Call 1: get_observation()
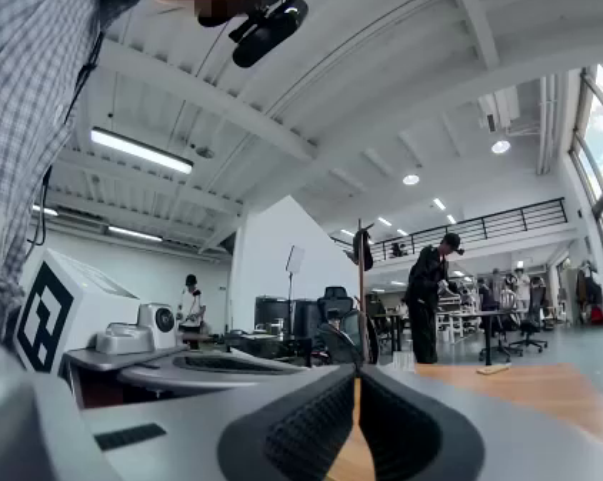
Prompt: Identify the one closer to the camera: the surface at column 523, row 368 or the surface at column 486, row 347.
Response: the surface at column 523, row 368

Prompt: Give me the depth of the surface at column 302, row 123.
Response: 2.13 m

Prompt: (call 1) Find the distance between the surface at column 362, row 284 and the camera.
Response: 1.32 m

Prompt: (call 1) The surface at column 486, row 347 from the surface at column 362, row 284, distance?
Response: 1.51 m

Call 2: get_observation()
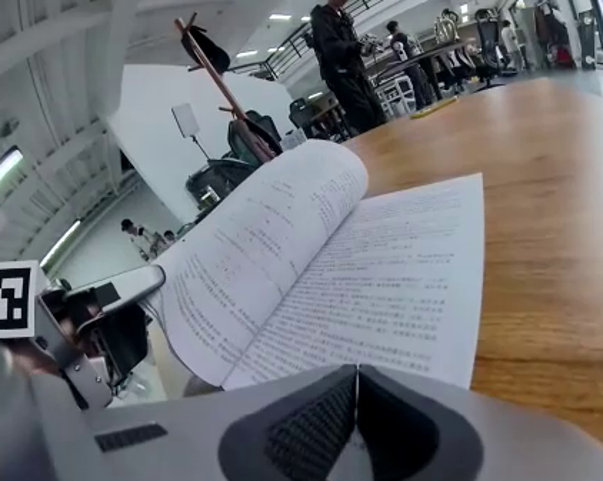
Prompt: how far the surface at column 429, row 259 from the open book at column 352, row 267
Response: 0.07 m

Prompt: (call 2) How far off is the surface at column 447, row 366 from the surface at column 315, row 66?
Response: 6.37 m

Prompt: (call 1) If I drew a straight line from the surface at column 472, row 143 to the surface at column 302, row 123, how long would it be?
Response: 4.75 m

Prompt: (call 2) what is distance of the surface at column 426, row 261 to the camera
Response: 0.13 m

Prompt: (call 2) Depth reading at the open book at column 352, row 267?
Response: 0.18 m

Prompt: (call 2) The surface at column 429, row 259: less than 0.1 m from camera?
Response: nope

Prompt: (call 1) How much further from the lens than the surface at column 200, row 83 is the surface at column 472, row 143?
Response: 2.46 m

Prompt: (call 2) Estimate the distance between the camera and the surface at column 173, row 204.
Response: 2.85 m

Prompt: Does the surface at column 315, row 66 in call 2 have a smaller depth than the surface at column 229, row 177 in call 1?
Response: nope

